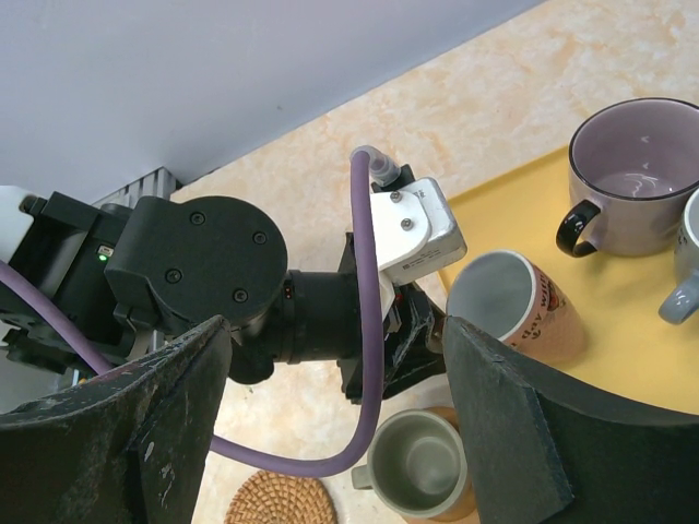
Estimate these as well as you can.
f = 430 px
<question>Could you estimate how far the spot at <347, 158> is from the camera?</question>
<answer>around 20.6 inches</answer>
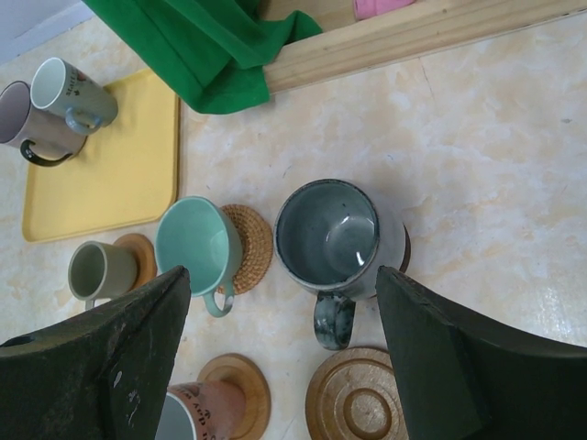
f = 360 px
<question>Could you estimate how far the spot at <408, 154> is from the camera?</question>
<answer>around 13.1 inches</answer>
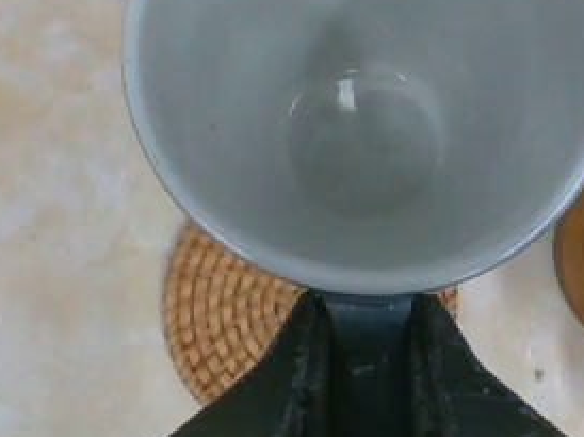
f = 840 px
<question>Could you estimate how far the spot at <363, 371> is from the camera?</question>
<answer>around 5.1 inches</answer>
